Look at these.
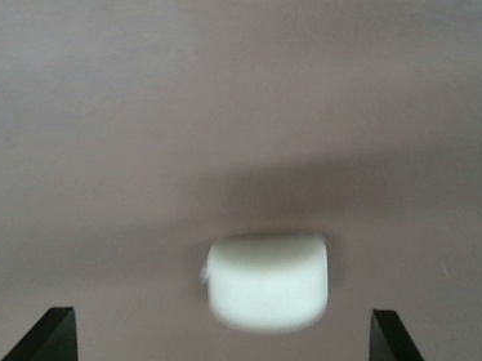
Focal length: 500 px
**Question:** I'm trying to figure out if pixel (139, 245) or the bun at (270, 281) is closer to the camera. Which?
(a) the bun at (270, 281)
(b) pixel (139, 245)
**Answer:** (a)

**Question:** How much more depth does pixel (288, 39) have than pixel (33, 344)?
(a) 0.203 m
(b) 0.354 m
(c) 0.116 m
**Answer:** (c)

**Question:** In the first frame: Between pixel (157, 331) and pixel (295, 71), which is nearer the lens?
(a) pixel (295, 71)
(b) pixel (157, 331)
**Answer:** (a)

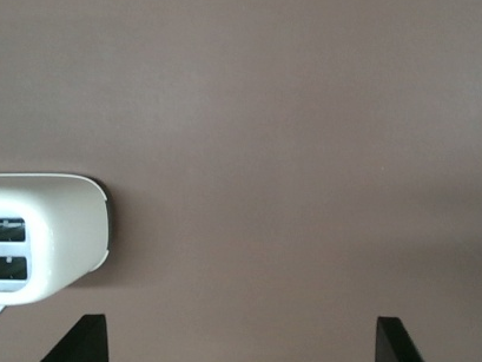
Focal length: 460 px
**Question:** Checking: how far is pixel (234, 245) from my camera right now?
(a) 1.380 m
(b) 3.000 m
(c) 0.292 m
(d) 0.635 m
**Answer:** (d)

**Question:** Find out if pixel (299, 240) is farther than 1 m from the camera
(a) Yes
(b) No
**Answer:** (b)

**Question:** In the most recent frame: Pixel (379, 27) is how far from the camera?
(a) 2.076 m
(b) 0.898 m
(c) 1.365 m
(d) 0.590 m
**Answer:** (d)

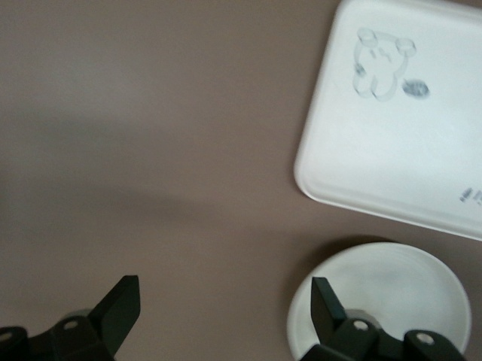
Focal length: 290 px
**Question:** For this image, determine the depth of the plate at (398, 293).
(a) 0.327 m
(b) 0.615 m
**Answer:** (a)

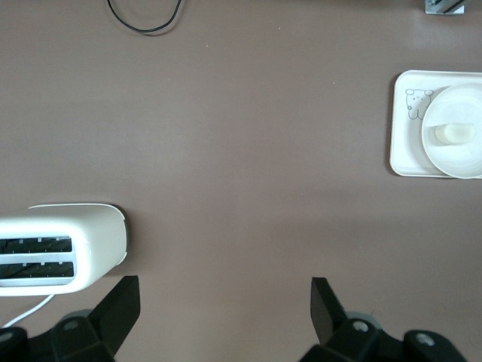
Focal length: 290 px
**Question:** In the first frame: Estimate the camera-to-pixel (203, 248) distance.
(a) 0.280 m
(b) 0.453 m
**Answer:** (a)

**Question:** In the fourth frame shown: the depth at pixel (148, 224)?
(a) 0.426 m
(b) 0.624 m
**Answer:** (b)

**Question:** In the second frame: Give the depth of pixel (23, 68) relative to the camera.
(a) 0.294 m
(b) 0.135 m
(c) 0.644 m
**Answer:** (c)

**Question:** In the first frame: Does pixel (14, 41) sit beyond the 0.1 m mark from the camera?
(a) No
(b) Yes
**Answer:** (b)

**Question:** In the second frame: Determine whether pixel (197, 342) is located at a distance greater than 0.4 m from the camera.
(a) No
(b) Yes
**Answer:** (b)

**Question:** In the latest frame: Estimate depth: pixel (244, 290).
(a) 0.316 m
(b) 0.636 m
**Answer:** (b)

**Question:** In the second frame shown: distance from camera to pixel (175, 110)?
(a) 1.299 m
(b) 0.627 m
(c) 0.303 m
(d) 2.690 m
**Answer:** (b)

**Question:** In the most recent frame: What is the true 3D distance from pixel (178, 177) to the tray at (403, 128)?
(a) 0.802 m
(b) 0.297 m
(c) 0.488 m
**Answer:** (c)

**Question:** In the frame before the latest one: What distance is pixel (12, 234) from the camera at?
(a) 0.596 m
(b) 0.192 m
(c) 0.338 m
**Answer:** (c)

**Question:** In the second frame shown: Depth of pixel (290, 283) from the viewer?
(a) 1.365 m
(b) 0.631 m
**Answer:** (b)

